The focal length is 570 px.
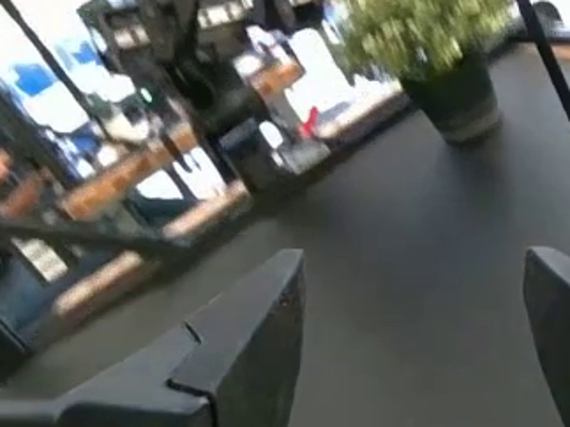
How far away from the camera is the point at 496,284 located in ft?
1.143

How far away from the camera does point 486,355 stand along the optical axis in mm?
306

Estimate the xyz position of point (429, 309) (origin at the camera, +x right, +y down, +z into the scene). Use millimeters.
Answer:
(95, 63, 370)

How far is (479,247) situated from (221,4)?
300 millimetres

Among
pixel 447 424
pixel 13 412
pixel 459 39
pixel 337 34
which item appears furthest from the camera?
pixel 337 34

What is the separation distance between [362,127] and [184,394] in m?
0.672

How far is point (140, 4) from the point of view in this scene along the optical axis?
0.481m

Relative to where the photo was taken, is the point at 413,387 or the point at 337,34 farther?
the point at 337,34

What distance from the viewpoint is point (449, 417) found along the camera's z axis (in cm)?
28.9

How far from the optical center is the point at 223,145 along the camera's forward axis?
2.251 feet

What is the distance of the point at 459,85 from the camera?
0.507 metres

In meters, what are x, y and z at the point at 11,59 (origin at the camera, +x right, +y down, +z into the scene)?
(-1.314, -0.758, 2.992)

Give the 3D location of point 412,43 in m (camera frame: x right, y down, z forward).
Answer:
(0.105, -0.141, 0.459)

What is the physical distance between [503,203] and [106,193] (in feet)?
4.670

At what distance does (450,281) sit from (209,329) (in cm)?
32.9

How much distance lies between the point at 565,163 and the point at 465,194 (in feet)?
0.283

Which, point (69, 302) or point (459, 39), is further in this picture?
point (69, 302)

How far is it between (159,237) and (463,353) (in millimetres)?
470

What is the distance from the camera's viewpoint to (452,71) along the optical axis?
49.6 centimetres

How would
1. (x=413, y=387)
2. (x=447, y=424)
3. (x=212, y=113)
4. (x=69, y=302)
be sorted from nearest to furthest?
(x=447, y=424) < (x=413, y=387) < (x=212, y=113) < (x=69, y=302)

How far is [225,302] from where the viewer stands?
86 mm

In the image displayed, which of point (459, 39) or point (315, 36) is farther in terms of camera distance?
point (315, 36)

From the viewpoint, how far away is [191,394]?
63 mm
